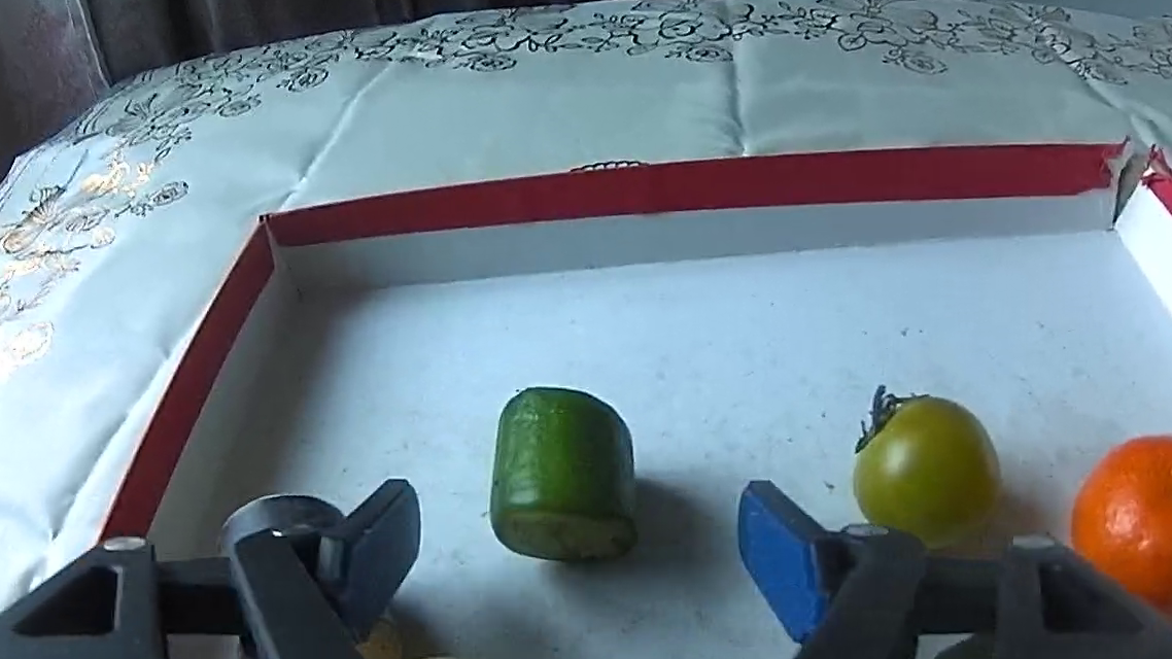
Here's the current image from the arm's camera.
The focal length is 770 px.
Q: How wide is the cucumber stub at column 563, row 461 from the gripper's point of view?
a) 0.011 m
b) 0.006 m
c) 0.018 m
d) 0.031 m
A: d
Q: Depth of the cucumber stub at column 563, row 461 from the viewer?
a) 0.086 m
b) 0.160 m
A: b
